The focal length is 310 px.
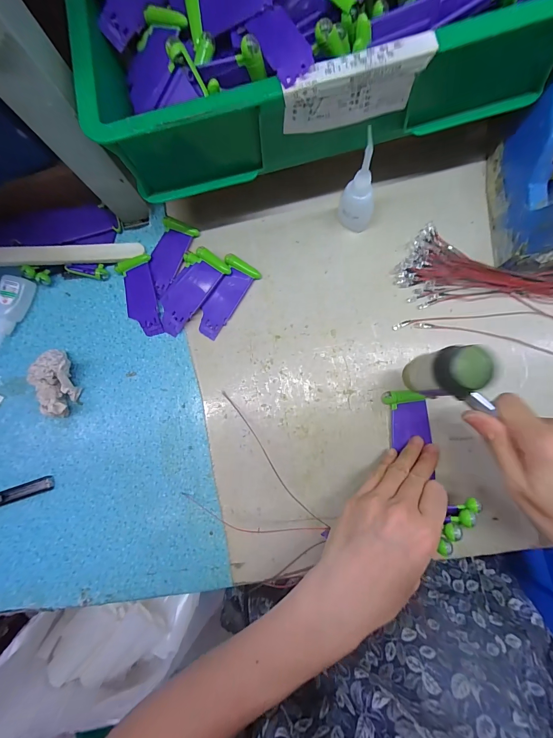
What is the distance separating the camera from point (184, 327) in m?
0.34

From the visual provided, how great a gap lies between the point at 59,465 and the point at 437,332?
1.385 feet

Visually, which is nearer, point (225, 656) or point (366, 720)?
point (366, 720)

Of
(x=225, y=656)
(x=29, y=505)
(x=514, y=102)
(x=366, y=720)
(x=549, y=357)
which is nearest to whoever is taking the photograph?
(x=366, y=720)

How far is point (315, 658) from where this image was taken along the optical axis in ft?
0.65

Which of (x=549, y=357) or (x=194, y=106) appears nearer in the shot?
(x=194, y=106)

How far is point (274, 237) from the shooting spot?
0.34m

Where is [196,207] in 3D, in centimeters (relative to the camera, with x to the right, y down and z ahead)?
(-9.2, -18.5, 35.6)

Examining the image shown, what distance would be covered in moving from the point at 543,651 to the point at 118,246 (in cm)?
63.3

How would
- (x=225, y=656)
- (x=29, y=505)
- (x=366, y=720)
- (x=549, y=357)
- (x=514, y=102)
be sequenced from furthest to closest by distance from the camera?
(x=29, y=505), (x=549, y=357), (x=514, y=102), (x=225, y=656), (x=366, y=720)

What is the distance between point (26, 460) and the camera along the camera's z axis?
13.38 inches

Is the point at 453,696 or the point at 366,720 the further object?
the point at 453,696

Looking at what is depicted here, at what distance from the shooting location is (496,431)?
0.22 m

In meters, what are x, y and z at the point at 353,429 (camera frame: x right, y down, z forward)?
(0.077, 0.061, 0.312)

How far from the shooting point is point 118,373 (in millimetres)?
343

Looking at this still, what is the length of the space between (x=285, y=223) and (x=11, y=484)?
413mm

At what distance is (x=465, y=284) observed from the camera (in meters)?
0.31

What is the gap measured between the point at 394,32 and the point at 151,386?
35.9 cm

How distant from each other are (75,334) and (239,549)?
29.5 cm

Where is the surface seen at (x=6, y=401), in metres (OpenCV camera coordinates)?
(-0.306, 0.036, 0.352)

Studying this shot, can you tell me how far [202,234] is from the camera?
35.4 cm

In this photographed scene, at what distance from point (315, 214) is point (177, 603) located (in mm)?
666

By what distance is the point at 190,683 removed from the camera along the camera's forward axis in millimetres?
232
